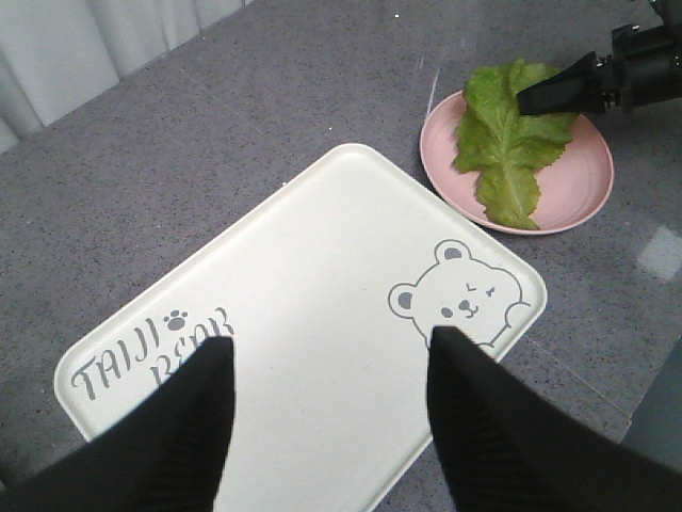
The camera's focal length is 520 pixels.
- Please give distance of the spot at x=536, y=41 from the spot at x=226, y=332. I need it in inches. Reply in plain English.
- A string stretched from the spot at x=536, y=41 to the spot at x=226, y=332 would measure 21.1 in.
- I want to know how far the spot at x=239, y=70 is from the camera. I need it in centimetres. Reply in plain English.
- Seen from the camera, the spot at x=239, y=70 lies at a depth of 65.5 cm.
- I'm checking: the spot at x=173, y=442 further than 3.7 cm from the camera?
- yes
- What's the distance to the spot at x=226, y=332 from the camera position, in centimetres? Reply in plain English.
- The spot at x=226, y=332 appears at a camera distance of 46.9 cm.
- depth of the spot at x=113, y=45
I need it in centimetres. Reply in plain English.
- The depth of the spot at x=113, y=45 is 62.0 cm.
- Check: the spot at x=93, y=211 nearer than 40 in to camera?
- yes
